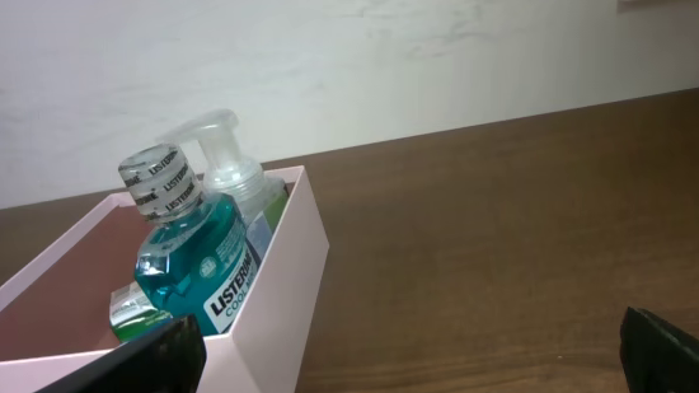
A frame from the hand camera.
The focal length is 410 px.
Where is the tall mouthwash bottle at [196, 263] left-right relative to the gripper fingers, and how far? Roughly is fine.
Should be 4 inches left.
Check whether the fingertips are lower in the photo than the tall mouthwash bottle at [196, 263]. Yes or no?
Yes.
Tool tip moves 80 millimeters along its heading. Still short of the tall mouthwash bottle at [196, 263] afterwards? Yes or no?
Yes.
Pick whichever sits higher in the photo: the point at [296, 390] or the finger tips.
In the photo, the finger tips appear higher than the point at [296, 390].
